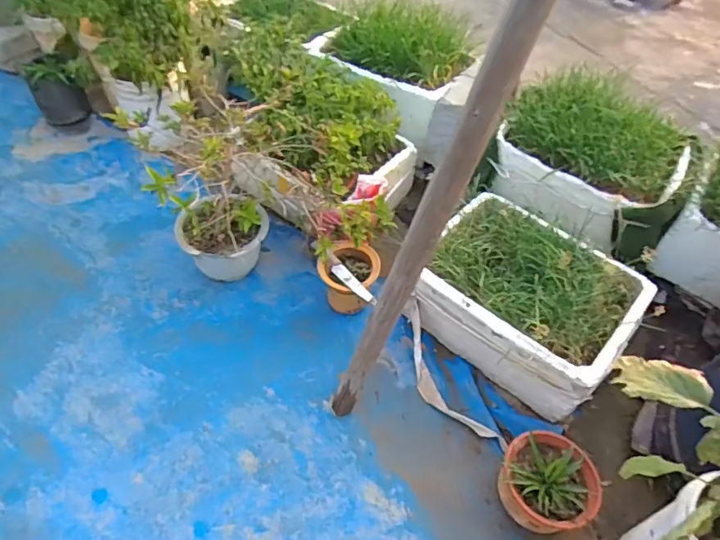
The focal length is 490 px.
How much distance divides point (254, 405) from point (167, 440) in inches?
9.51

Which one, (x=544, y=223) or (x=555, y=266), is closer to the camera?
(x=555, y=266)

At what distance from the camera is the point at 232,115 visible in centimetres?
139.5

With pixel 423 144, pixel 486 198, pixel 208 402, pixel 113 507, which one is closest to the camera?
pixel 113 507

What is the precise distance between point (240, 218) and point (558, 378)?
0.96 metres

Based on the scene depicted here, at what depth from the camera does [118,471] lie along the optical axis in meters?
1.23

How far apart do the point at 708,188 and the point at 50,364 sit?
1915 millimetres

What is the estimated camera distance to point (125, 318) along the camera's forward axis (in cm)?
151.8

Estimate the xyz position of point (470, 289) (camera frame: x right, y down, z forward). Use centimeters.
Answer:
(29.0, 5.0, 131.8)

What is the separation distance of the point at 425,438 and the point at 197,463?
1.992 feet

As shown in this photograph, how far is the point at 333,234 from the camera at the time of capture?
1593 mm

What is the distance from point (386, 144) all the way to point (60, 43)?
1.55m

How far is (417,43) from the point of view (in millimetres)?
1686

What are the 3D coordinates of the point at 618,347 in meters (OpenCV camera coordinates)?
(0.634, 0.189, 1.247)

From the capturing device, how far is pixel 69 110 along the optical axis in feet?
6.57

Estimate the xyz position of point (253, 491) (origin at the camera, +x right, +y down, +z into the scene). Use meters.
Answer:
(-0.265, 0.550, 1.220)

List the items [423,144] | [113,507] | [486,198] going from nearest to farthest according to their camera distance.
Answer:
[113,507] → [486,198] → [423,144]

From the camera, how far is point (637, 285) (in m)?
1.35

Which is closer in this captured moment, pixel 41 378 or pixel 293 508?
pixel 293 508

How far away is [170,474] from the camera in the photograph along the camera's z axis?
1.23m

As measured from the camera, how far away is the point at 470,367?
1475mm

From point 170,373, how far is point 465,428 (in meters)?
0.85

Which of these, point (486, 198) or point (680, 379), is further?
point (486, 198)
